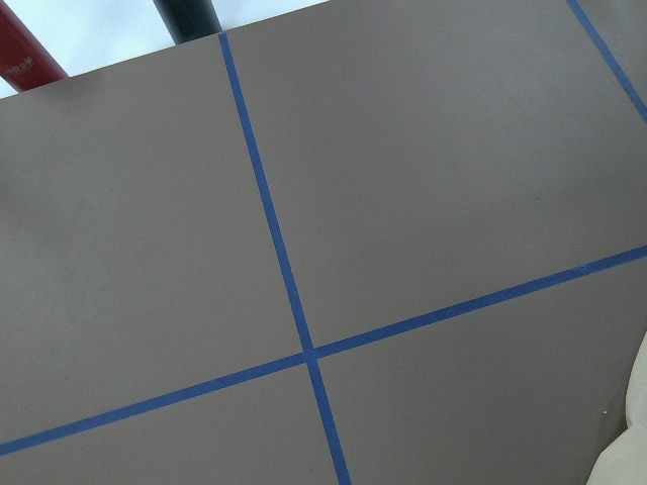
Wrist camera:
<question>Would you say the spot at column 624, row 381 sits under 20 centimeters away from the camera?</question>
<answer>Nope.</answer>
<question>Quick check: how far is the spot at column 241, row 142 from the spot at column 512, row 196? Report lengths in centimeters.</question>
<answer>28.8 centimeters.</answer>
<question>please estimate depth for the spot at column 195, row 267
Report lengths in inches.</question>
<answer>18.5 inches.</answer>
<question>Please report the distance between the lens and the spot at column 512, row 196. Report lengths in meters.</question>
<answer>0.466 meters.</answer>
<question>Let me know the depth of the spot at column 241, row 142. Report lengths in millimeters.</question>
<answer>514 millimeters.</answer>
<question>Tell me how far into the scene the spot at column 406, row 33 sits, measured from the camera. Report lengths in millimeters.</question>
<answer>544 millimeters.</answer>
